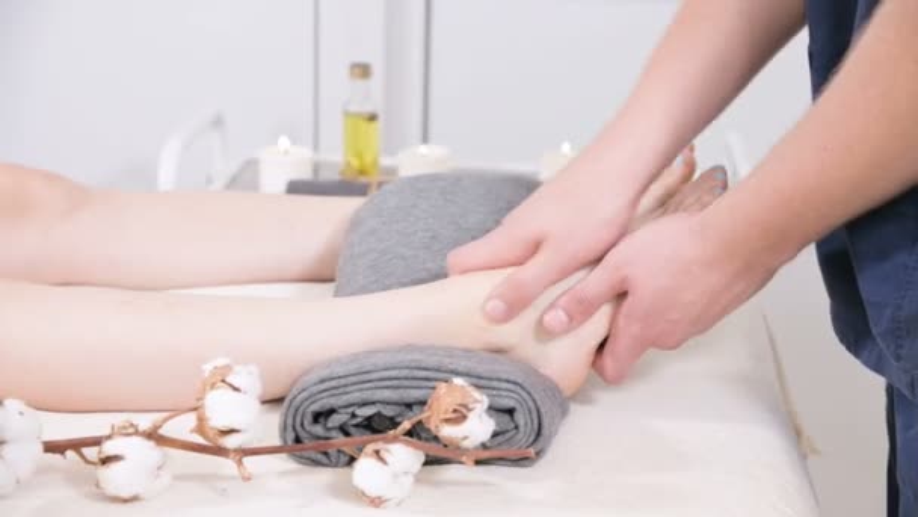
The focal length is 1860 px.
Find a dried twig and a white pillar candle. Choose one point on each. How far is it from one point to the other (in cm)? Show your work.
Dried twig: at (289, 448), depth ≈ 117.4 cm
White pillar candle: at (283, 165), depth ≈ 195.8 cm
Gap across the image ≈ 23.1 cm
Depth gap = 195.8 - 117.4 = 78.4 cm
Total distance = √(gap across the image² + depth gap²) = √(23.1² + 78.4²) = 81.7 cm
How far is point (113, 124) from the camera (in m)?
2.632
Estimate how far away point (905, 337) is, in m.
1.153
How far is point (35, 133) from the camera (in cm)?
265.3
